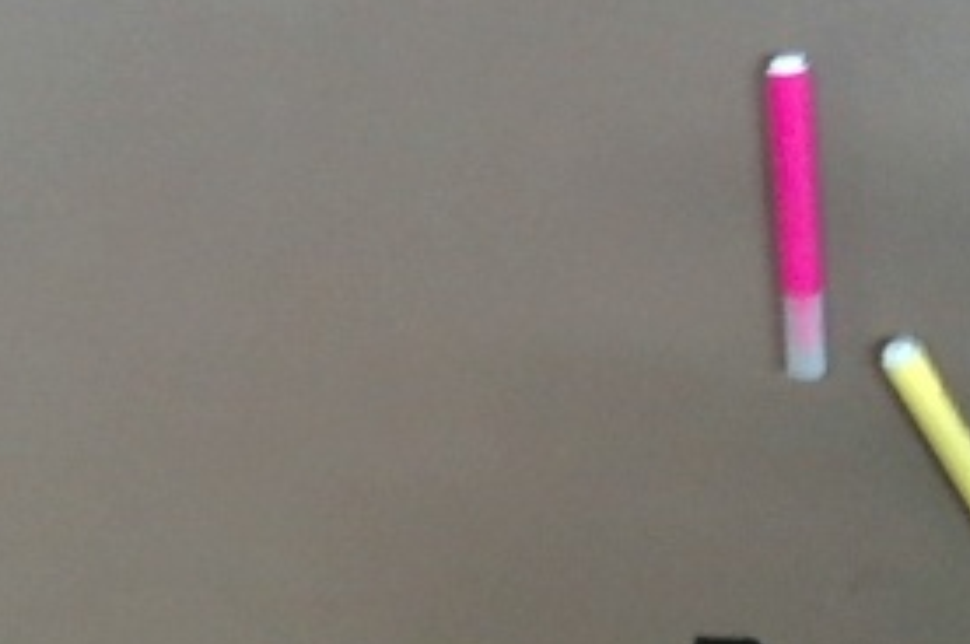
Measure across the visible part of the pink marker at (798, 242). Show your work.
Real span ≈ 13.5 cm
Edge pixels: (786, 53), (807, 378)
Span in the image = √((807 - 786)² + (378 - 53)²) = 326 px
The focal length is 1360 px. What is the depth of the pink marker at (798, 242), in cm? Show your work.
Distance from the camera = focal length · real span / span in the image = 1360 · 13.5 / 326 = 56.3 cm
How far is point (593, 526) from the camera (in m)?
0.59
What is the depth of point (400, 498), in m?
0.59
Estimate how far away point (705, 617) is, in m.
0.59
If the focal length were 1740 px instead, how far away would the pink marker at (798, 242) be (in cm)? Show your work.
Distance from the camera = focal length · real span / span in the image = 1740 · 13.5 / 326 = 72.1 cm
